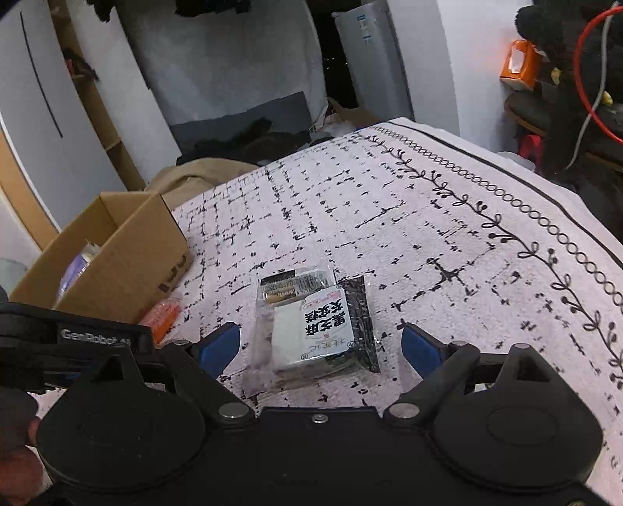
the spot at (220,315)-to-spot at (105,102) depth gap ... 99 cm
the spot at (192,29) vs the spot at (491,248) nearer ... the spot at (491,248)
the spot at (419,120) / the spot at (491,248) distance ... 79 cm
point-to-point distance the spot at (220,315)–the spot at (105,102) ... 185 cm
camera range to the spot at (419,120) ... 82 cm
camera depth of the spot at (273,194) ... 35 cm
the spot at (407,126) camera range ... 39 cm
